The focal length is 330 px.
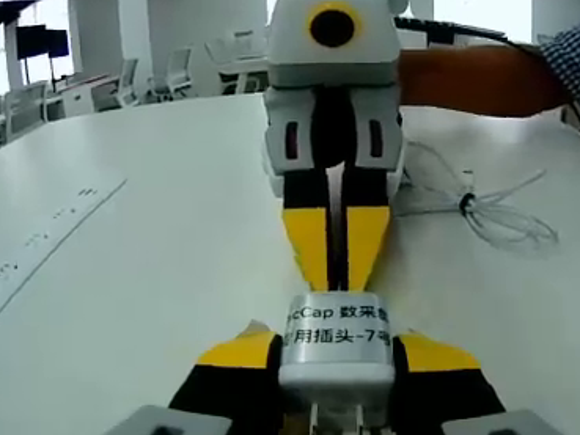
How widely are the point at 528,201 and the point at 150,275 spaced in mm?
279

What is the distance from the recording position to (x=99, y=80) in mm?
2946

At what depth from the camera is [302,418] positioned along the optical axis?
0.096 meters

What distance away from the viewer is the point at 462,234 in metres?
0.195

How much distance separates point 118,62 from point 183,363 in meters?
4.290

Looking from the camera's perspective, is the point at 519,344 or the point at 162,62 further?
the point at 162,62

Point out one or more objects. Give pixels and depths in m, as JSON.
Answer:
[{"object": "white round table", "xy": [117, 263], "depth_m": 0.204}, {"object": "white charger adapter", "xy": [337, 339], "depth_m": 0.094}]

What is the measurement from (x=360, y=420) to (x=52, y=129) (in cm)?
93.4

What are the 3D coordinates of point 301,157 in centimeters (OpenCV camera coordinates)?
(0.6, -3.2, 17.8)

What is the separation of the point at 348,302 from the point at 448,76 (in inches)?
11.29

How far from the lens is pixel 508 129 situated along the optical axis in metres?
0.367

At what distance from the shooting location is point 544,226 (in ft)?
0.603

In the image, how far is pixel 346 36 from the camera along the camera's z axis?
0.517ft

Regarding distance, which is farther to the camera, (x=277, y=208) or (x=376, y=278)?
(x=277, y=208)

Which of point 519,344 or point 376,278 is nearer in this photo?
point 519,344

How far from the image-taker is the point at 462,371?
76 millimetres

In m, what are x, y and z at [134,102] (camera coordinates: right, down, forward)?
(-1.751, -1.198, 3.223)

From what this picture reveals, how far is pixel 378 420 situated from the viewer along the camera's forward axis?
92mm
